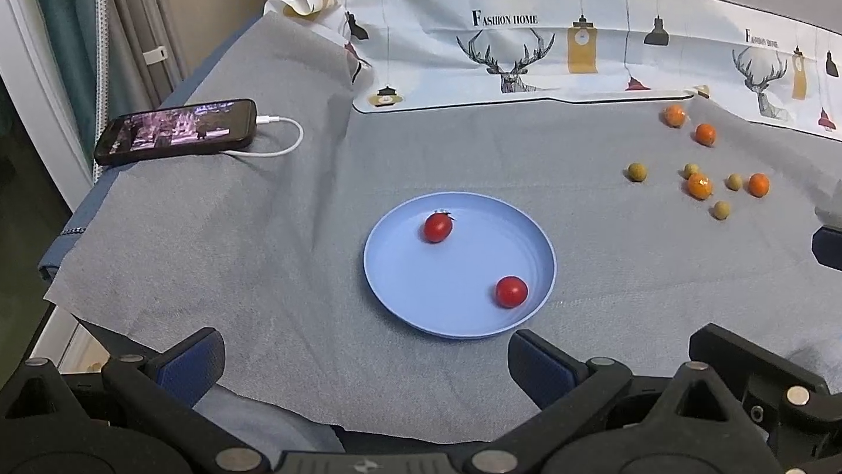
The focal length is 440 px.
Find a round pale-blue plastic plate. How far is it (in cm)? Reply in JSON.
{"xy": [438, 286], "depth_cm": 44.1}
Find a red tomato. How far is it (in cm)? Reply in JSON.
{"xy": [510, 289], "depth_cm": 40.5}
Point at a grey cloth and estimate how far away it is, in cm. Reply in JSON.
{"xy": [250, 249], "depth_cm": 35.6}
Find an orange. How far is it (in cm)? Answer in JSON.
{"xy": [699, 186], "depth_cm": 48.8}
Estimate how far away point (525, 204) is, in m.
0.53
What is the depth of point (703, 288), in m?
0.40
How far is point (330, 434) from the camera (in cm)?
30.9
